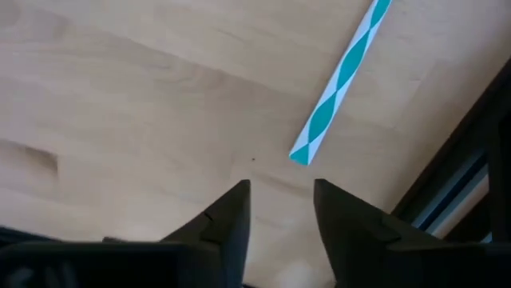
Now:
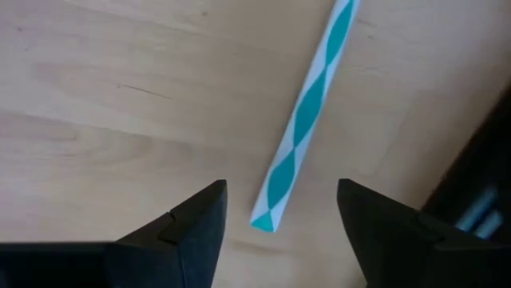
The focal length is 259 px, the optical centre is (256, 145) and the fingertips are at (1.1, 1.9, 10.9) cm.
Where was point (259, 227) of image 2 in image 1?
[297, 160]
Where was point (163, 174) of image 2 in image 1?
[228, 107]
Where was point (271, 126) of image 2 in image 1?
[319, 74]
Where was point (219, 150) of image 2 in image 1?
[276, 90]
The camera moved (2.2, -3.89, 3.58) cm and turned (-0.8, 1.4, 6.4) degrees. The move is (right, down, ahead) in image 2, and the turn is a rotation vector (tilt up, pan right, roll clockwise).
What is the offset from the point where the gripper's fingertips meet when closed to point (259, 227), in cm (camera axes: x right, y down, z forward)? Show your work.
Same point in image 1: (297, 160)
Lens distortion: small
Without the rotation = (297, 160) rotated by (0.8, -1.4, -6.4) degrees = (292, 152)
Parallax in y = 152 - 227 = -75 px
Pixels from centre = 152 - 145 = 7 px
Depth = (focal length * move down - pixels from centre * move ahead) / parallax = (259 * (-3.89) - 7 * 3.58) / (-75) = (-1007.51 - 25.06) / (-75) = -1032.57 / (-75) = 13.8 cm
Right of the camera = (x - centre x) * depth / focal length = (259 - 256) * 13.8 / 259 = 0.2 cm
Down from the camera = (y - centre y) * depth / focal length = (227 - 145) * 13.8 / 259 = 4.4 cm
Offset = (right, down, depth) - fingertips = (0.2, 4.4, 13.8) - (1.1, 1.9, 10.9) = (-0.9, 2.5, 2.9) cm
Is that point where the fingertips would close? no
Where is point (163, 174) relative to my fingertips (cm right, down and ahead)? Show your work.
Same point in image 1: (228, 107)
Lens distortion: small
Without the rotation = (228, 107) rotated by (0.8, -1.4, -6.4) degrees = (217, 107)
Parallax in y = 107 - 174 = -67 px
Pixels from centre = 107 - 145 = -38 px
Depth = (focal length * move down - pixels from centre * move ahead) / parallax = (259 * (-3.89) - (-38) * 3.58) / (-67) = (-1007.51 - (-136.04)) / (-67) = -871.47 / (-67) = 13.0 cm
Right of the camera = (x - centre x) * depth / focal length = (163 - 256) * 13.0 / 259 = -4.7 cm
Down from the camera = (y - centre y) * depth / focal length = (174 - 145) * 13.0 / 259 = 1.5 cm
Offset = (right, down, depth) - fingertips = (-4.7, 1.5, 13.0) - (1.1, 1.9, 10.9) = (-5.8, -0.4, 2.1) cm
Is that point where the fingertips would close? no
